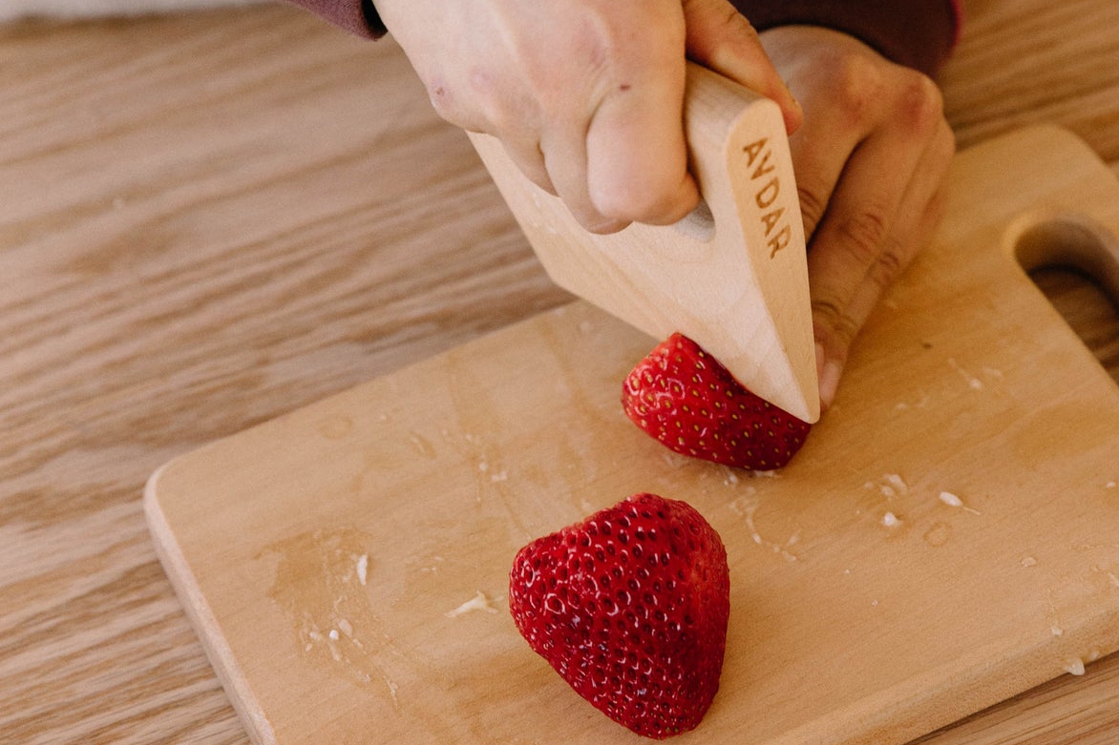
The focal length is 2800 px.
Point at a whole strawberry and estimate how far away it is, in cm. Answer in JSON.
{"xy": [629, 610], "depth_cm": 61.4}
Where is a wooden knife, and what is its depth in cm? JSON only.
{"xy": [702, 252], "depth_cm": 64.8}
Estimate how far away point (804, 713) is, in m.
0.63
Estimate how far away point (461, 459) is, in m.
0.69
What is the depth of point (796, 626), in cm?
64.7
